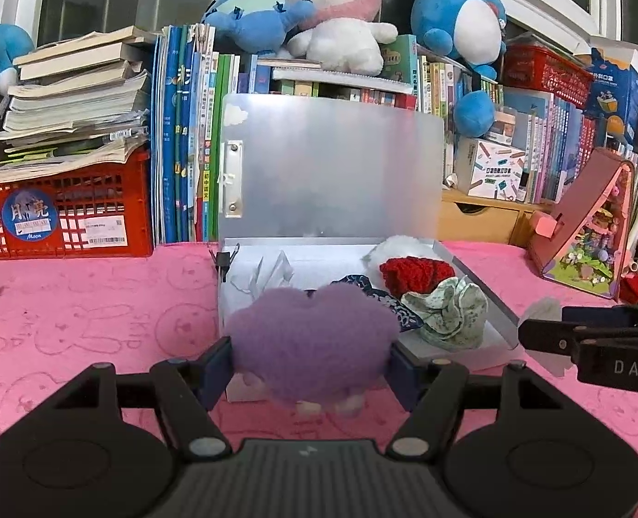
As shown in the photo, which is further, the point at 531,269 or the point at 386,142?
the point at 531,269

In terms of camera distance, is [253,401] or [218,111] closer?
[253,401]

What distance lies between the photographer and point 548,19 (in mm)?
560

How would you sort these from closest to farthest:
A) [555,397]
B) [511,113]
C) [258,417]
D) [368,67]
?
1. [555,397]
2. [258,417]
3. [368,67]
4. [511,113]

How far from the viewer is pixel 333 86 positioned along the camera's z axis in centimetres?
44.9

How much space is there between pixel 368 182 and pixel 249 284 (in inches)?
8.55

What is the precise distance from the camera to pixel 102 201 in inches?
14.70

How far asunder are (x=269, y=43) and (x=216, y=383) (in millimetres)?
462

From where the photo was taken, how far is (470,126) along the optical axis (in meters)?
0.49

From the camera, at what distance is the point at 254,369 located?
0.417ft

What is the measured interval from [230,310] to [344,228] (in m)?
0.20

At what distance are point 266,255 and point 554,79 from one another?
2.165 feet

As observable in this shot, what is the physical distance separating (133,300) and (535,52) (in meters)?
0.79

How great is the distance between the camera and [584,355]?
11.9 centimetres

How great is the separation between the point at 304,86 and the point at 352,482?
0.47 m

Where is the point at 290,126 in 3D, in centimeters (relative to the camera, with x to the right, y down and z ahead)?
(-3.5, -17.1, 41.8)

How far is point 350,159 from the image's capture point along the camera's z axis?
0.45 meters

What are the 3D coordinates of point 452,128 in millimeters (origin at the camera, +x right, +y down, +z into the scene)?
(234, -227, 538)

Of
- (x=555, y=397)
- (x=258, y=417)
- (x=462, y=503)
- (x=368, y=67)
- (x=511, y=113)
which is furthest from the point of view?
(x=511, y=113)

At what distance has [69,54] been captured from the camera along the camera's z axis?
27.4cm

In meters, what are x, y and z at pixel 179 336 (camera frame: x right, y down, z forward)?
(-0.129, 0.071, 0.295)

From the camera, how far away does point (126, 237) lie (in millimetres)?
404

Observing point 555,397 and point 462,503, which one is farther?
point 555,397
